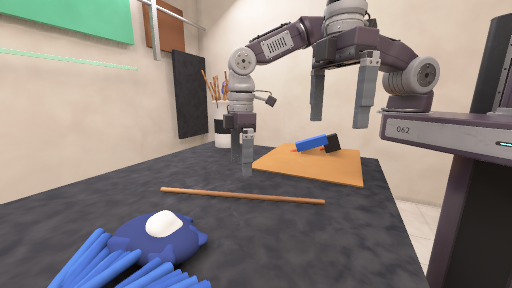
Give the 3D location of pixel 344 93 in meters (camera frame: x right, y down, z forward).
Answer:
(0.930, -0.531, 2.094)

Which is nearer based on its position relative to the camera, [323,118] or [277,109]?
[323,118]

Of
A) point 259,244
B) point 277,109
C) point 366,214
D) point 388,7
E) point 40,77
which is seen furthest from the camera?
point 277,109

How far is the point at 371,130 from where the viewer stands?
2.055 metres

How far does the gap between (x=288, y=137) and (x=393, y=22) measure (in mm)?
1478

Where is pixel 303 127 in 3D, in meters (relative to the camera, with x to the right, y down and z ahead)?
(0.561, -0.195, 2.351)

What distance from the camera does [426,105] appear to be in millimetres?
560

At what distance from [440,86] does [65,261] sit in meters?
2.530

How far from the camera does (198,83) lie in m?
2.681

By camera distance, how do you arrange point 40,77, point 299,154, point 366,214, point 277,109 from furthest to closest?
point 277,109
point 40,77
point 299,154
point 366,214

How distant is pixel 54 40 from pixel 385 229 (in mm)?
2243

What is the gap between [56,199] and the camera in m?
0.612

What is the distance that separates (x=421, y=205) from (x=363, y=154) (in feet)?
2.341

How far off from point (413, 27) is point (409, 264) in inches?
85.25

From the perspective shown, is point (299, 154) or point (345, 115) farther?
point (345, 115)

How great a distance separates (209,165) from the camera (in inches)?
36.54

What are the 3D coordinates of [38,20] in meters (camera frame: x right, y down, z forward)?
(-1.447, -0.822, 1.326)

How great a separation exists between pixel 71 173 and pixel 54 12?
3.883ft

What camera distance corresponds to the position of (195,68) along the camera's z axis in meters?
2.604

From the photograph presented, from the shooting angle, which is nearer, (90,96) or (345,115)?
(90,96)

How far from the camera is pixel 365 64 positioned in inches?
11.73

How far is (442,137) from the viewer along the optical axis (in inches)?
17.93

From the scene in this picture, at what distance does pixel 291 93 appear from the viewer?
2.333 metres
